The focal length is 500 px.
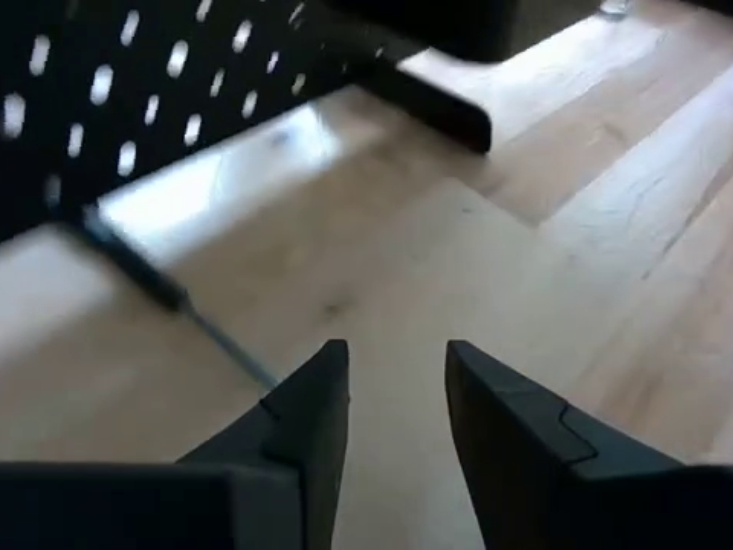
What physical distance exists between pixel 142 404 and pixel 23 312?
0.056 m

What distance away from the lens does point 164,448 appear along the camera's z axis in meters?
0.134

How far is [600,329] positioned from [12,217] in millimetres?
197

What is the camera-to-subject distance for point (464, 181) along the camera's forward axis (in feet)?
0.736

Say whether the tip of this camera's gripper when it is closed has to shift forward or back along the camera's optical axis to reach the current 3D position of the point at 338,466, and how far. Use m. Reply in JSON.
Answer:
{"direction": "back", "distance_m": 0.024}

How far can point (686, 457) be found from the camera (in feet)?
0.478

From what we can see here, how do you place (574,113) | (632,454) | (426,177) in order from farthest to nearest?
(574,113), (426,177), (632,454)

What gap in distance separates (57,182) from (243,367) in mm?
83

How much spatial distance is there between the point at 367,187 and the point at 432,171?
33 mm

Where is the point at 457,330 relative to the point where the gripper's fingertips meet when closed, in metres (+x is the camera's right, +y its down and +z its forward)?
(0.022, -0.001, 0.059)

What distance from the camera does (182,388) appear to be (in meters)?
0.146

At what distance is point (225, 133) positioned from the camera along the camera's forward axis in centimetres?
19.8

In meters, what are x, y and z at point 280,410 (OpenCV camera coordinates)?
(-0.013, 0.020, 0.071)

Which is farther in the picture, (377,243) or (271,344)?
(377,243)

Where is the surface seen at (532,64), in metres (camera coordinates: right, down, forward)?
(0.103, -0.131, 0.308)

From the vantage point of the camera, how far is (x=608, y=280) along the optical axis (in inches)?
7.52

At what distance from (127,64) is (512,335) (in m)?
0.150

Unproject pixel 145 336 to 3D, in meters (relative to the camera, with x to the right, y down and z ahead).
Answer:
(-0.071, 0.020, 0.156)

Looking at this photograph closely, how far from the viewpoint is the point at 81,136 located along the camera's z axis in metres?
0.151

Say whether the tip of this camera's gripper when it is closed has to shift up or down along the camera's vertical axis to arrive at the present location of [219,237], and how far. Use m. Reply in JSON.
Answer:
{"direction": "up", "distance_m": 0.034}

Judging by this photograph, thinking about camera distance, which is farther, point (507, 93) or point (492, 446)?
point (507, 93)

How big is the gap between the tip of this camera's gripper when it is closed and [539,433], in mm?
46

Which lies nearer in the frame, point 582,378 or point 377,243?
point 582,378

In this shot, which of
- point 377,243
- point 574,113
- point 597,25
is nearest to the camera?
point 377,243

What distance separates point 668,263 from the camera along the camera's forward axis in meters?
0.201

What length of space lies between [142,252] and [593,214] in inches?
7.30

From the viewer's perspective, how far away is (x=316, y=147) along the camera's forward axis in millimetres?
232
